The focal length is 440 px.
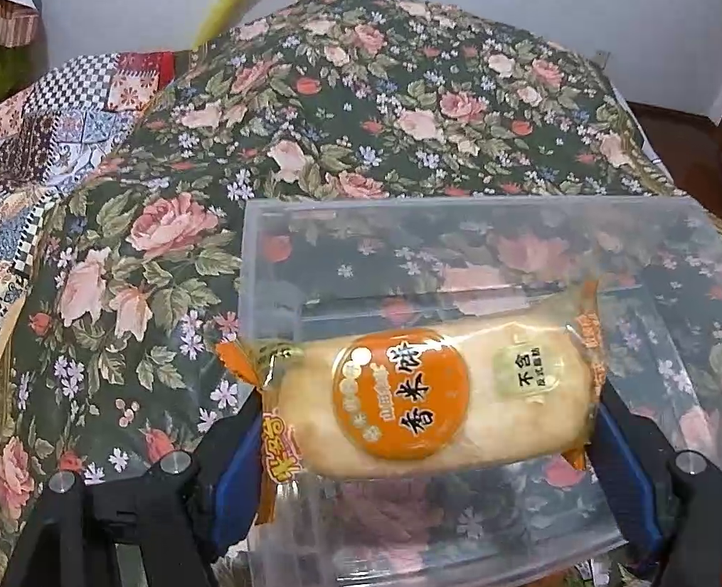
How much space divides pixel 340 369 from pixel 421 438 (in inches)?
0.91

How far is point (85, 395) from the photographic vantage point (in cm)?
21.0

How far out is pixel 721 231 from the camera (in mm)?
314

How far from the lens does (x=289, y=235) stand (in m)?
0.190

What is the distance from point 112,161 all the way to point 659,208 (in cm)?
45.3

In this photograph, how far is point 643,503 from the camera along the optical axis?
61mm

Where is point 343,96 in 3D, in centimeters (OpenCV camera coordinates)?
(-2.6, -21.8, 45.5)

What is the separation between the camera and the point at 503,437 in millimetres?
90

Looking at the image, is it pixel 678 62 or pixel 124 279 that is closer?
pixel 124 279

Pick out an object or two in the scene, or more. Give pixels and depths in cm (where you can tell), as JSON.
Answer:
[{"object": "floral bedspread", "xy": [400, 99], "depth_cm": 47.3}, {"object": "pale rice cracker packet", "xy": [436, 405], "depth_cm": 9.2}, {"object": "clear plastic box", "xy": [436, 209]}]

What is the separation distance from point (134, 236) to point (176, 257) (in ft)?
0.138

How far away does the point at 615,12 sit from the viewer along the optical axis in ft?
4.026

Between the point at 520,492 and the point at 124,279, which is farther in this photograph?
the point at 124,279

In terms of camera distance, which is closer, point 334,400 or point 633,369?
point 334,400

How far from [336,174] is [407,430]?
12.53 inches

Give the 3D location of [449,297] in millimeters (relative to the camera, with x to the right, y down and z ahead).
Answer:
(50, 2, 244)

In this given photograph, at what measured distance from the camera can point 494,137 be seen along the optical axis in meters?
0.470

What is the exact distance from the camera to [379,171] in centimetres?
40.3
